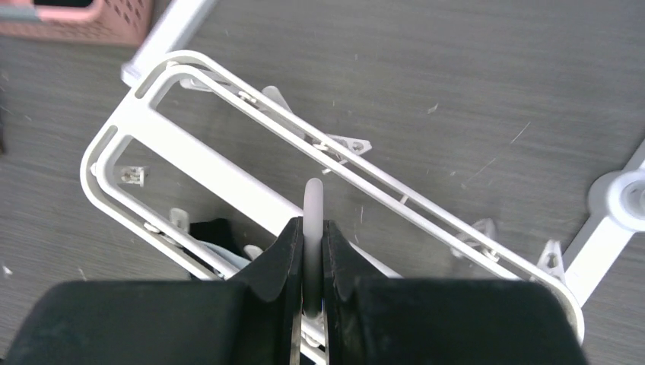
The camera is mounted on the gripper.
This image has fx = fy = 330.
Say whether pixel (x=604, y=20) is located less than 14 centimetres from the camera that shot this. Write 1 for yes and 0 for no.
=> 0
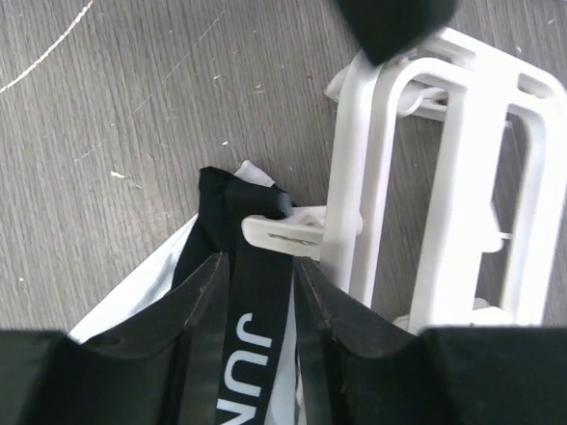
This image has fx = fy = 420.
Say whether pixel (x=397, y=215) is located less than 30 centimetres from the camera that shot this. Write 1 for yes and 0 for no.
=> 1
